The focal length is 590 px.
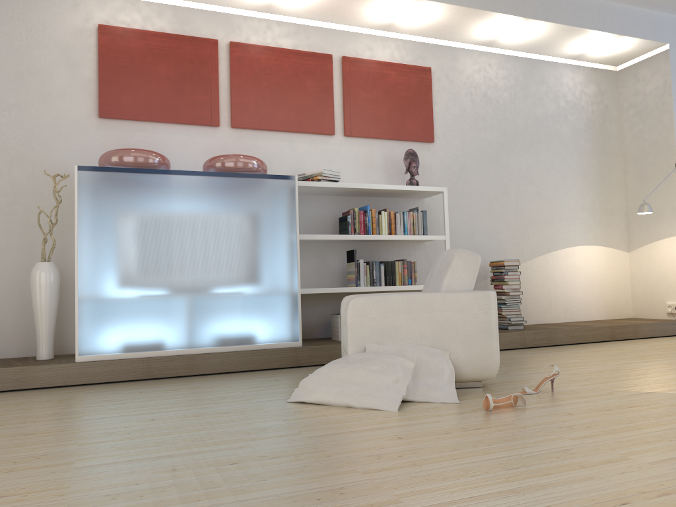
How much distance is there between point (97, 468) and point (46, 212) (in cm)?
318

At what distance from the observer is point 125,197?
4.29 meters

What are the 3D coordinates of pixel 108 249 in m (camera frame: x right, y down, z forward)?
(-1.66, -0.03, 4.23)

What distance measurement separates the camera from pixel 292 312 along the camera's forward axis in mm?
4712

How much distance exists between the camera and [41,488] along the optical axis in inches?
75.2

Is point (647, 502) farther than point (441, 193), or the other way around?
point (441, 193)

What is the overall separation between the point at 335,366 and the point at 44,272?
244 cm

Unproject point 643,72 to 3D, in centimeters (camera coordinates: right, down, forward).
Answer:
(357, -212, 683)

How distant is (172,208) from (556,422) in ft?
10.1

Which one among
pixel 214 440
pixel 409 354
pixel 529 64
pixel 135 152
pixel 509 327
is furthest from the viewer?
pixel 529 64

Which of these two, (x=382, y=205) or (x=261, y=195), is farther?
(x=382, y=205)

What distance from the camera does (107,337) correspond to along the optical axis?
4.18 m

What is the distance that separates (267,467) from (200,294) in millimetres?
2565

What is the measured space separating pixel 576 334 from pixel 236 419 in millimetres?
4066

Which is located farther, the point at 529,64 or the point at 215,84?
the point at 529,64

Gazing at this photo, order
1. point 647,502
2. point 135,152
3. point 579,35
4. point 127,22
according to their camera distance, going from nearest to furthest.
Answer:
1. point 647,502
2. point 135,152
3. point 127,22
4. point 579,35

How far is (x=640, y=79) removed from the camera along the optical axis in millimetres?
6878

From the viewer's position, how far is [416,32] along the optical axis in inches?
238

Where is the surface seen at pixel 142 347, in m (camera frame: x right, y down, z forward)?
(-1.42, 0.69, 4.27)

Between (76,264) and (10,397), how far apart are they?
96 centimetres

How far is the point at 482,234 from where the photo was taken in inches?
247

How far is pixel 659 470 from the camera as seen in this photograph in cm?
190

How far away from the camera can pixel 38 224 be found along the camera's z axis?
440cm
